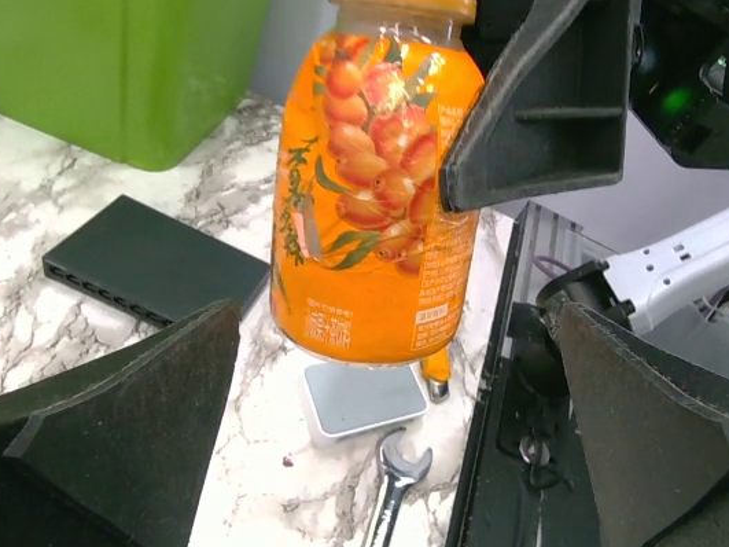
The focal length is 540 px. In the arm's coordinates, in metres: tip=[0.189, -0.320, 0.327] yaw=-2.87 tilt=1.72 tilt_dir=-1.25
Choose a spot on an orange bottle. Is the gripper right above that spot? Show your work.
Orange bottle: pixel (371, 261)
Spot straight below the gripper: (398, 315)
Offset right in the image ~ -0.011 m
Offset up in the image ~ 0.004 m
Image right, in the arm's axes = (cos(yaw), sin(yaw)) = (cos(-2.87), sin(-2.87)) = (-0.963, -0.268)
Image up, in the arm's axes = (-sin(yaw), cos(yaw)) = (0.268, -0.963)
Move = offset right * image right + offset up * image up = -0.011 * (-0.963, -0.268) + 0.004 * (0.268, -0.963) = (0.012, -0.001) m
New position = tip + move = (0.189, -0.320) + (0.012, -0.001) = (0.201, -0.321) m
Distance to move = sqrt(0.012**2 + (-0.001)**2) = 0.012 m
Lined up (within 0.02 m)? 0.012 < 0.02, so yes
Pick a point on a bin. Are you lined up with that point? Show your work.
Bin: pixel (121, 17)
Spot straight below the gripper: (398, 315)
Offset right in the image ~ -0.221 m
Offset up in the image ~ 0.372 m
Image right, in the arm's axes = (cos(yaw), sin(yaw)) = (cos(-2.87), sin(-2.87)) = (-0.963, -0.268)
Image up, in the arm's axes = (-sin(yaw), cos(yaw)) = (0.268, -0.963)
Move = offset right * image right + offset up * image up = -0.221 * (-0.963, -0.268) + 0.372 * (0.268, -0.963) = (0.313, -0.299) m
New position = tip + move = (0.189, -0.320) + (0.313, -0.299) = (0.502, -0.619) m
Distance to move = sqrt(0.313**2 + (-0.299)**2) = 0.433 m
Lined up (within 0.02 m)? 0.433 >= 0.02, so no
